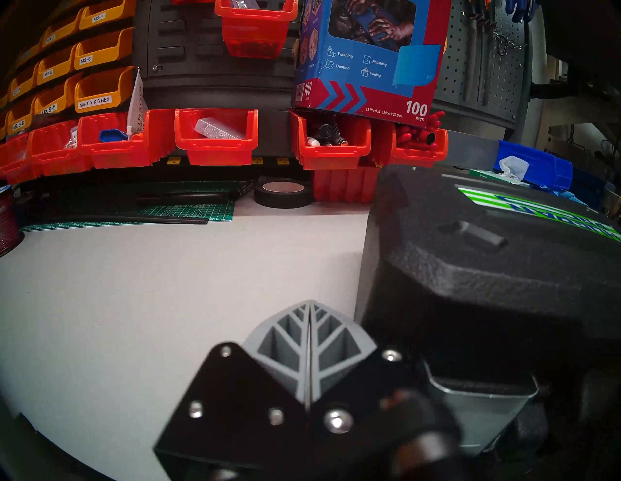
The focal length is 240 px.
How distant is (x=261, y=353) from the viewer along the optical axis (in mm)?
85

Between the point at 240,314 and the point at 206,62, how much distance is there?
449 mm

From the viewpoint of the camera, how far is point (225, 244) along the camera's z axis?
0.941 ft

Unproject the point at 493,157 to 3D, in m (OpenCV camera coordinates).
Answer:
(0.488, -0.224, 0.559)

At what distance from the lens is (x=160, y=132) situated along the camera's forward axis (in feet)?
1.007

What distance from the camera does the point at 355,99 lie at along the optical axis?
29.3cm

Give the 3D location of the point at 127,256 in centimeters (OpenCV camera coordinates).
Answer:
(-20.9, 1.8, 24.7)

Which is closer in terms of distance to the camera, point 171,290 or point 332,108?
point 171,290

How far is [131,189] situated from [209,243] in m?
0.329

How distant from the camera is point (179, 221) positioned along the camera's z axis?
1.086ft

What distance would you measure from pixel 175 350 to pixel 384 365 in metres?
0.145

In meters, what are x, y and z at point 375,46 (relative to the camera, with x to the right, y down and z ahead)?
(0.082, -0.244, 0.261)

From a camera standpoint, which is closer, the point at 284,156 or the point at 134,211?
the point at 134,211

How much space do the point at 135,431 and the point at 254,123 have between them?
32.0 cm

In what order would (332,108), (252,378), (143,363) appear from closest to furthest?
(252,378), (143,363), (332,108)

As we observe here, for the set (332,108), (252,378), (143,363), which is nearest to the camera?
(252,378)

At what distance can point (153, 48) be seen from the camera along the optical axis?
1.119 feet

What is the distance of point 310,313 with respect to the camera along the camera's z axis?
109mm

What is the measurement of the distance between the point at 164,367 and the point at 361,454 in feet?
0.481

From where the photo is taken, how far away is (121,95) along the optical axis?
0.310 metres

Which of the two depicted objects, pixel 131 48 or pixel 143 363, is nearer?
pixel 143 363

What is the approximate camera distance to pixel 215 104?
0.417 metres

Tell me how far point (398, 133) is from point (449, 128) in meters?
0.319
